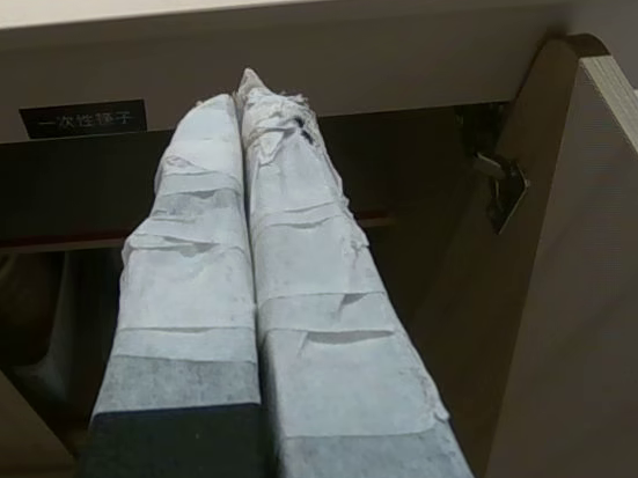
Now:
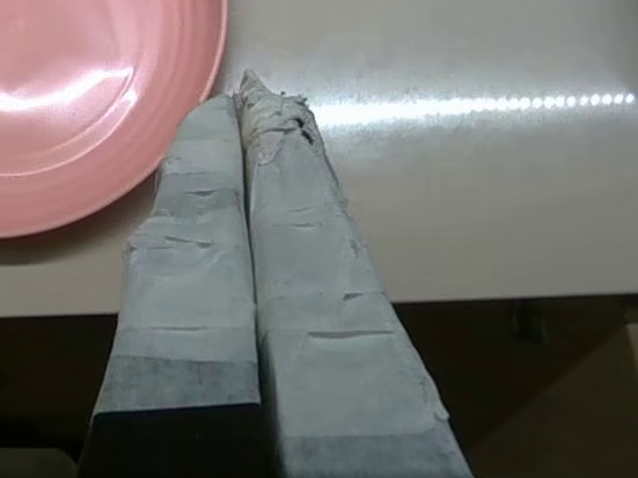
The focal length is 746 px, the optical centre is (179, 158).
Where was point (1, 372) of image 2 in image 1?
out of view
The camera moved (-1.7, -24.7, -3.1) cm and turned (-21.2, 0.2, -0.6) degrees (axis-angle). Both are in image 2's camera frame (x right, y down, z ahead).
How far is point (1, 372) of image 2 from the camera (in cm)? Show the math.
In image 1: out of view, so can't triangulate
Depth by eye ≈ 123.6 cm
